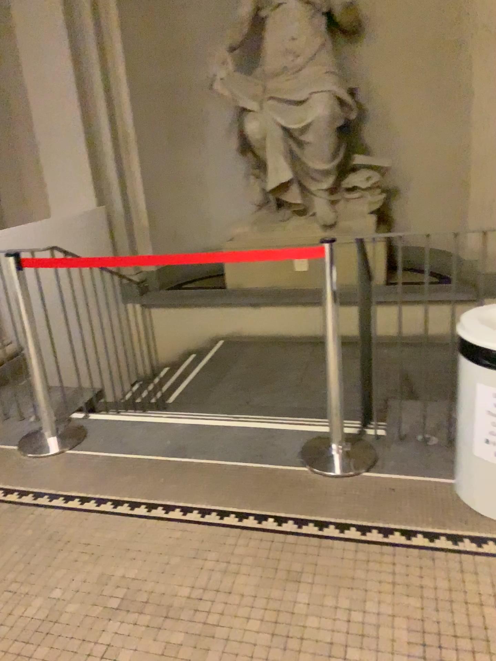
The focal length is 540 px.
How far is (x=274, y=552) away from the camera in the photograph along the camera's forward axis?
1976mm

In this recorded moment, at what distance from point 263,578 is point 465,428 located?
0.91 metres

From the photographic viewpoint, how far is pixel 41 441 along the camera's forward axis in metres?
2.89

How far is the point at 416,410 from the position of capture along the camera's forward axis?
109 inches

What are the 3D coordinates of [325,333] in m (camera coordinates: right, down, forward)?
(0.35, 0.04, 2.40)

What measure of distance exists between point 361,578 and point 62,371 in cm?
366

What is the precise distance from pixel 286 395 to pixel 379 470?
1922 millimetres

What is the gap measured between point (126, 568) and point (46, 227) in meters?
3.47

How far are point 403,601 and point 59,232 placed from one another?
4139mm

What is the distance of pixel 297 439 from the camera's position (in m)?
2.76

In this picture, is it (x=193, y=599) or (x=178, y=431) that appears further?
(x=178, y=431)

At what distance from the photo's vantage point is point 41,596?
1874 mm

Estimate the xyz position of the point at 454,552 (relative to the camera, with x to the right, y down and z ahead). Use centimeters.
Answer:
(72, 80, 189)

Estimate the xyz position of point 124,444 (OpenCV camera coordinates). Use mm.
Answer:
(-645, 634, 2854)

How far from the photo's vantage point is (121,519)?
2.25 m

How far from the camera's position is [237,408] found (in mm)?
4125

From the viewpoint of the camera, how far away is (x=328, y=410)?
2.50 m

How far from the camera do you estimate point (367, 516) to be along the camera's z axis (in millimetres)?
2102

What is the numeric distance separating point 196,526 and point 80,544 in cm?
45
